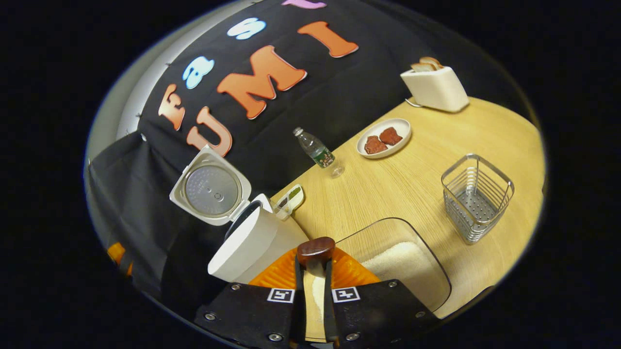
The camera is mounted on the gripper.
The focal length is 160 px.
1. Depth reading at pixel 354,293? Give it in centimetres. Format: JSON
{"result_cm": 6.1}
2. How far would I have to move to get from pixel 354,232 to the wooden spoon @ 315,249 in a straight line? Give it in centimetres. Format: JSON
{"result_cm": 21.4}
3. Let me know the depth of the wooden spoon @ 315,249. Give it in centimetres. Format: JSON
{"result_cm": 10.9}
4. Guess how far pixel 272,92 is from the lens. Give it in centimetres. Format: JSON
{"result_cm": 58.7}
5. which one is more distant pixel 323,239 or pixel 302,153
Format: JSON
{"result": "pixel 302,153"}
6. Determine whether pixel 354,232 is located at a distance greater than 14 centimetres from the camera. Format: JSON
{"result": true}
7. Would you say pixel 263,189 sits under 70 centimetres away from the camera? Format: JSON
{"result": false}
